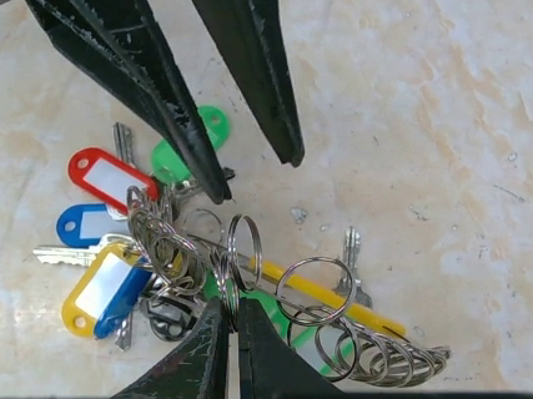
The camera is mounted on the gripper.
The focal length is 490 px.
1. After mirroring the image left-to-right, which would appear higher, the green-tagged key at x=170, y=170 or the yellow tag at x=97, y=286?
The green-tagged key.
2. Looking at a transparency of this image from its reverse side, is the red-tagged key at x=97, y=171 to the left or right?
Right.
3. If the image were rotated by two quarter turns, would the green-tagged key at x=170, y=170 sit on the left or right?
Right.
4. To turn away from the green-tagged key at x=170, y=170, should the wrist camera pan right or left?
Right.
